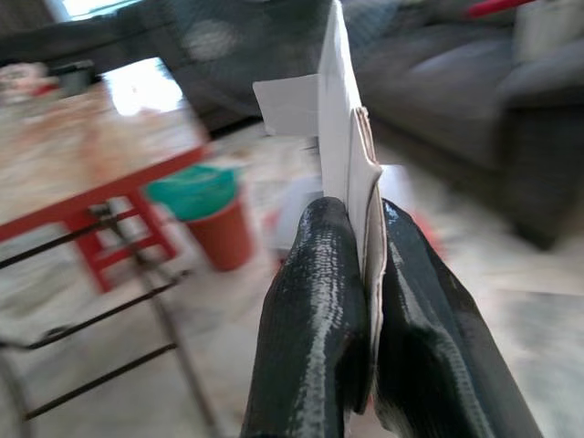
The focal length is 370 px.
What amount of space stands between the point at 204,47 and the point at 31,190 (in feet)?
0.89

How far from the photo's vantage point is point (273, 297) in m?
0.06

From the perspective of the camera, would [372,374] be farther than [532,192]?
No

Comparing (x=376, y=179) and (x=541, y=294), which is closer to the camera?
(x=376, y=179)

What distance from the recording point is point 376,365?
6.3cm

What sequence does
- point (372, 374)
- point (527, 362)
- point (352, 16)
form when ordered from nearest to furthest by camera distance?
point (372, 374) < point (352, 16) < point (527, 362)

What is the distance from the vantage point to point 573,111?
2.591 ft

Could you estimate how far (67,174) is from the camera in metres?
0.46

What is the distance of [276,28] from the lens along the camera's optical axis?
1.188ft

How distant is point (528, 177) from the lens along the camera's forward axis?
36.19 inches

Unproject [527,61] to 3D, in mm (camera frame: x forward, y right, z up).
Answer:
(945, 620, 407)

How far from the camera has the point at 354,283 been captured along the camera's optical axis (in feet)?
0.20

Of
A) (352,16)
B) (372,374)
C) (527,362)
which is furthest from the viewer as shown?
(527,362)

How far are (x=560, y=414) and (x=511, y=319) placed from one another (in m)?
0.21

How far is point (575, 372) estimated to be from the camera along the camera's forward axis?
79.4 cm

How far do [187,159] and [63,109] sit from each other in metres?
0.63

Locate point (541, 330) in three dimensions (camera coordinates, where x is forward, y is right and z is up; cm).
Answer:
(86.2, 59.6, -26.8)

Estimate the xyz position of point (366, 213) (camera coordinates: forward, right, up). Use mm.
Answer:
(67, 14, 1)

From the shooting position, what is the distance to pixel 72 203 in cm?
39.5

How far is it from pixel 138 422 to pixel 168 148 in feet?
2.62

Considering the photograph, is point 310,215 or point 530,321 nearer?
point 310,215

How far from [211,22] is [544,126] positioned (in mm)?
809

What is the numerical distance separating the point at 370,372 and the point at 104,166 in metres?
0.46
